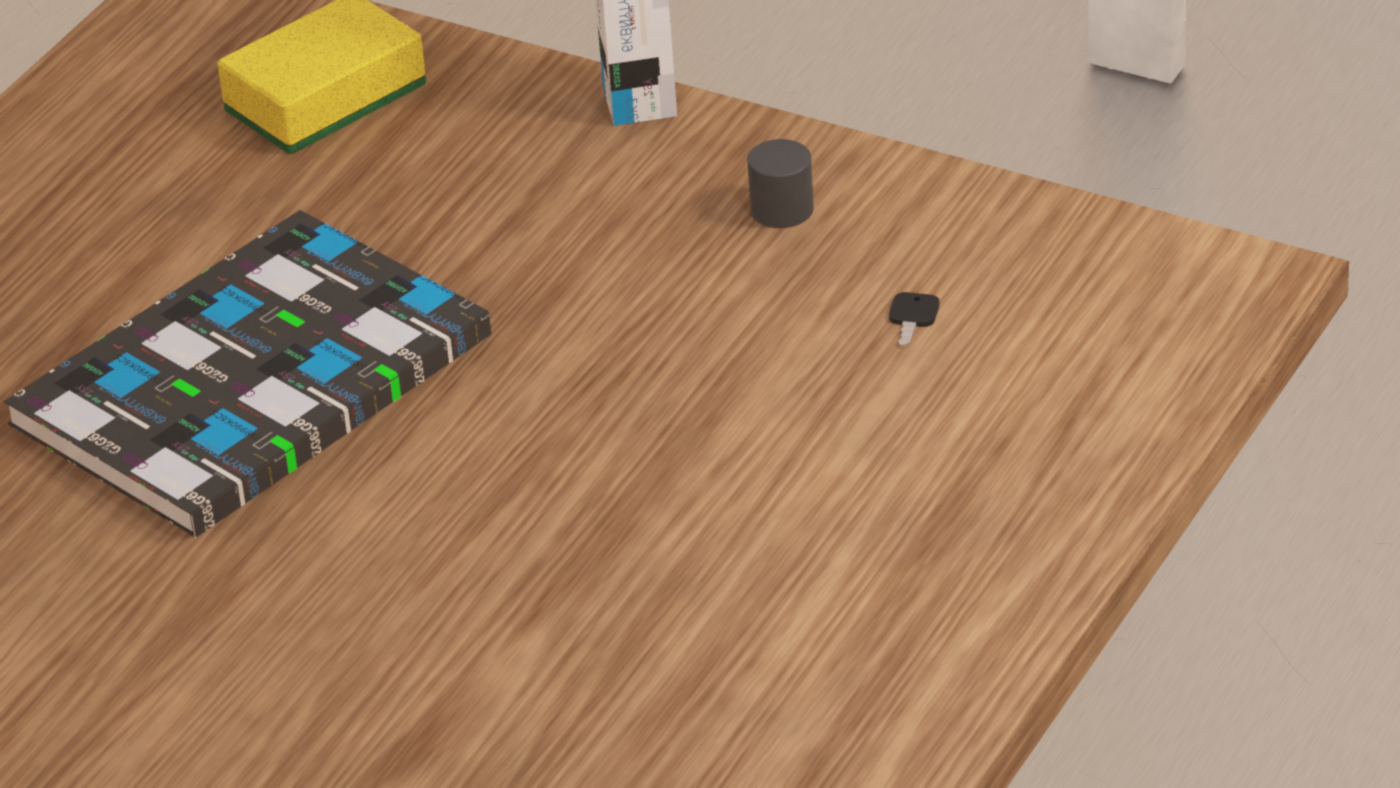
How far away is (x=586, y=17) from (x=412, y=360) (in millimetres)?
1760

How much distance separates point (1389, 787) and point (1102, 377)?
961 millimetres

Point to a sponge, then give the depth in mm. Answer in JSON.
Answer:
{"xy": [321, 73], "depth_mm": 2905}

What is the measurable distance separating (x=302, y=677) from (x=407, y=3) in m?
2.019

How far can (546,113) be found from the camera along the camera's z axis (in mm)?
2925

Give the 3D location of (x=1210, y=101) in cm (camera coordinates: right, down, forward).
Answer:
(47.0, -26.9, 426.3)

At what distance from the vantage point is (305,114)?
2.896 meters

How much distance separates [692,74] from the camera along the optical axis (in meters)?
4.346

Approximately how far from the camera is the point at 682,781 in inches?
96.04

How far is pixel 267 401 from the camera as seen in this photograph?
2684 mm

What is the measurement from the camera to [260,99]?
114.18 inches

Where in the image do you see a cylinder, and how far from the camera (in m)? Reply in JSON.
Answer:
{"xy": [780, 183], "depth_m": 2.794}

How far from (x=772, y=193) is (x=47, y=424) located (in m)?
0.460

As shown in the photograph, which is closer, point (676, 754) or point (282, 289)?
point (676, 754)

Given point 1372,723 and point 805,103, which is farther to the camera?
point 805,103

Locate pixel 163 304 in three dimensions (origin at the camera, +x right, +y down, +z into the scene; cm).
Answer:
(-32.0, -5.3, 276.2)

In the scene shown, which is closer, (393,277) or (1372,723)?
(393,277)

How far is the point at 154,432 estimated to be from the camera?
266.7 centimetres

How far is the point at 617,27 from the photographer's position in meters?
2.864
